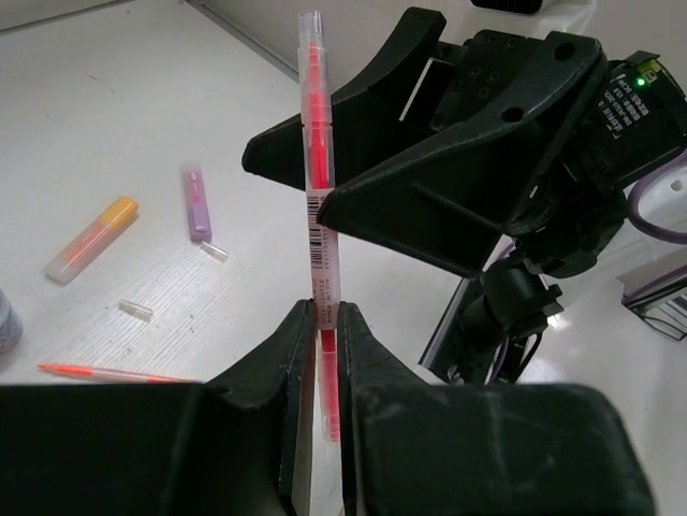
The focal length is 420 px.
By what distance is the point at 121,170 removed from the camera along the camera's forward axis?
50.9cm

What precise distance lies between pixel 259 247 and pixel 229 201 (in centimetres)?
7.7

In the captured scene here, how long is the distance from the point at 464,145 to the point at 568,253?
175mm

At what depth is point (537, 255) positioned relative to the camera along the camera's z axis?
287 mm

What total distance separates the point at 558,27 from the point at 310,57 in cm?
13.0

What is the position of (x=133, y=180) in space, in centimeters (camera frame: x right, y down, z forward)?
(-26.0, -10.2, 50.8)

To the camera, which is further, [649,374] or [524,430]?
[649,374]

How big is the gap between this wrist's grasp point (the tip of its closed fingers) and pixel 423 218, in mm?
48

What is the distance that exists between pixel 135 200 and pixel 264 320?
8.32 inches

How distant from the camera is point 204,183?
543 mm

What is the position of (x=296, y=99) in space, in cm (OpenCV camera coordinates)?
(-8.3, -27.6, 70.2)

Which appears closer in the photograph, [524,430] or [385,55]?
[524,430]

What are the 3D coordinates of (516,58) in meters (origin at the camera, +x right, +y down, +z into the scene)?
(0.074, -0.089, 0.182)

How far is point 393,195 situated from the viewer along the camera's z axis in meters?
0.142

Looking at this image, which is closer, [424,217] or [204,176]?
[424,217]

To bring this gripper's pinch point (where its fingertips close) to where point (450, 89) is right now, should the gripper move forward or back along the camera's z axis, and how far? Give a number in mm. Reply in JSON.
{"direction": "forward", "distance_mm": 50}

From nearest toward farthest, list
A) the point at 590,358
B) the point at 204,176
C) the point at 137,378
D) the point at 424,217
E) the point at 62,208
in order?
the point at 424,217 < the point at 137,378 < the point at 62,208 < the point at 204,176 < the point at 590,358

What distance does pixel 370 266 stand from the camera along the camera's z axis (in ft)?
1.876

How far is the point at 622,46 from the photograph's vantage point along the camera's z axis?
0.547m

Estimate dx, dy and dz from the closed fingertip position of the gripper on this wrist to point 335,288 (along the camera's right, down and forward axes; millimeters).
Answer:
(2, -8, 0)

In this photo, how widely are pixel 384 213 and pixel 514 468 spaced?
11.8 cm

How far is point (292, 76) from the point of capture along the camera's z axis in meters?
0.732

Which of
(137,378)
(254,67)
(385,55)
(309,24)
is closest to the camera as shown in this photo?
(309,24)

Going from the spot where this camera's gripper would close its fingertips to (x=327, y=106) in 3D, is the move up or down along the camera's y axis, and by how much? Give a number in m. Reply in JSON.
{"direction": "up", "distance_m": 0.067}

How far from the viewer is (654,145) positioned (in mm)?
200

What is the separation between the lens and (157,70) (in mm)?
622

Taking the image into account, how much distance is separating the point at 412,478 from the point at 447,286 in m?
0.591
